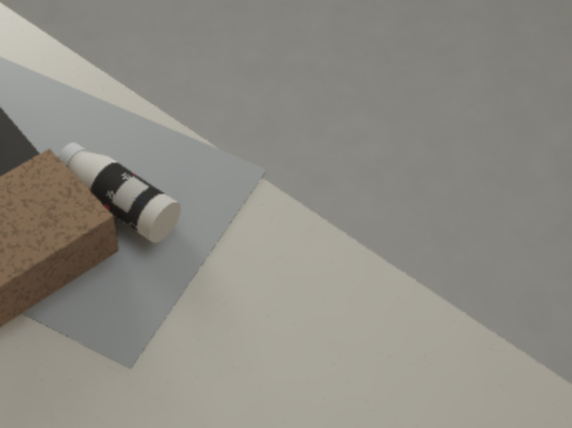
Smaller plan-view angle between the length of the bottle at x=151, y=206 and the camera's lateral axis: 37°
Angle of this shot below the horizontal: 53°
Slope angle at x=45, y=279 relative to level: 90°
